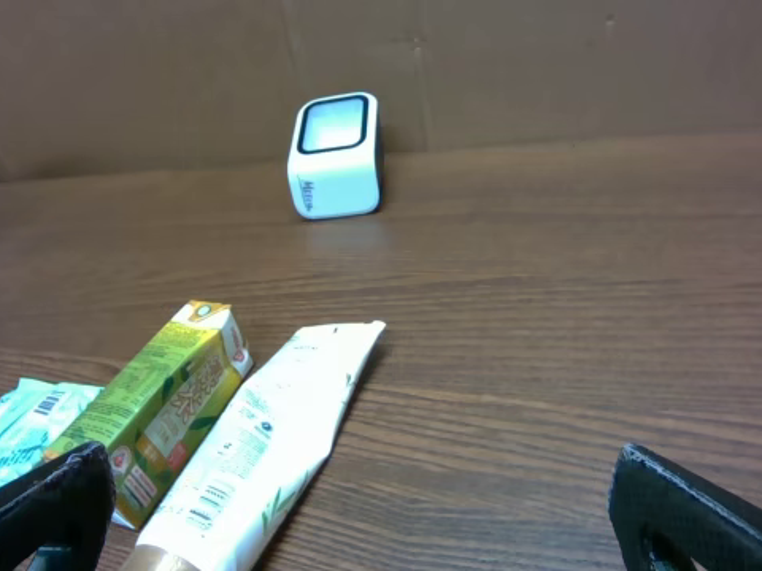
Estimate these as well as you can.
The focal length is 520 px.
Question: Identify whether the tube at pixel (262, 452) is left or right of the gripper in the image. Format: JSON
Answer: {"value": "left"}

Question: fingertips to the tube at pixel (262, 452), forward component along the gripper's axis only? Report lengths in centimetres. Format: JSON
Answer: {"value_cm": 13.8}

